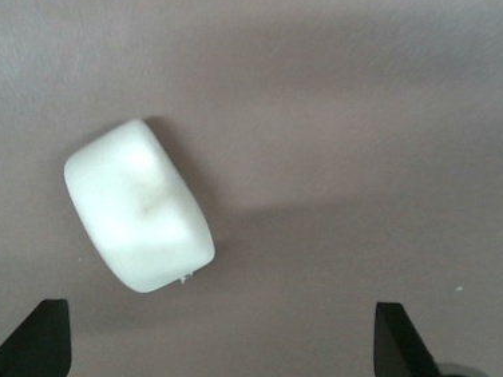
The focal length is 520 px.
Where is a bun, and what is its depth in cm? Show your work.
Pixel: (139, 206)
Edge pixels: (93, 140), (181, 280)
Apparent span = sqrt((181 - 93)^2 + (280 - 140)^2) = 165 px
Real span: about 6.2 cm
Distance from the camera = focal length * real span / apparent span = 520 * 6.2 / 165 = 19.5 cm
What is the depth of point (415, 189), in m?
0.226
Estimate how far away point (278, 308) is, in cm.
22.9
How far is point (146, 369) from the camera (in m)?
0.228
